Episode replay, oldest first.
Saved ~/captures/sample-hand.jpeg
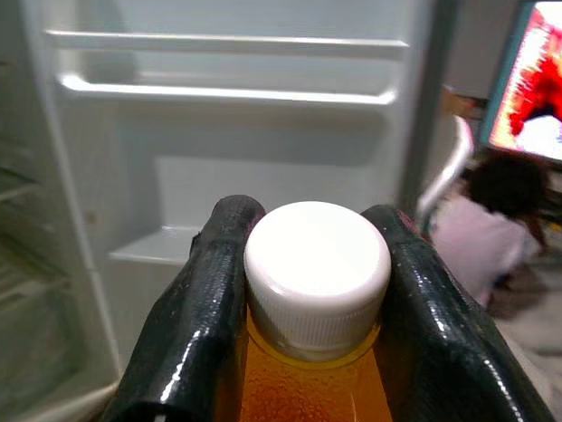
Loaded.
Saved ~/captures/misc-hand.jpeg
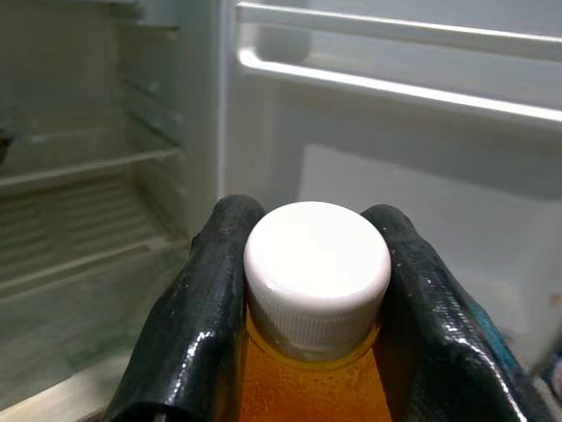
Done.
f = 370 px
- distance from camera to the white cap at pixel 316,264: 0.067 metres
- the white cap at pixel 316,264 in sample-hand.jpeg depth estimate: 0.066 metres
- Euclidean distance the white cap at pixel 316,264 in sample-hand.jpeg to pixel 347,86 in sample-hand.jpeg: 0.304 metres
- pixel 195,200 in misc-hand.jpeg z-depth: 0.598 metres
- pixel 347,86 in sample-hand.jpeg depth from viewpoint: 0.338 metres
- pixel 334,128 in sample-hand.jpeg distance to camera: 0.393 metres
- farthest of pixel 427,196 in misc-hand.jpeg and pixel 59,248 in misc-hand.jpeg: Pixel 59,248 in misc-hand.jpeg
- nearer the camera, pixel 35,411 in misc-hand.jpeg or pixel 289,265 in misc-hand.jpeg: Pixel 289,265 in misc-hand.jpeg
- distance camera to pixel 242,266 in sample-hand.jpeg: 0.068 metres
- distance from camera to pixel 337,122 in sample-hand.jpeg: 0.389 metres
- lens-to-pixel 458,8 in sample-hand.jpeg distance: 0.305 metres
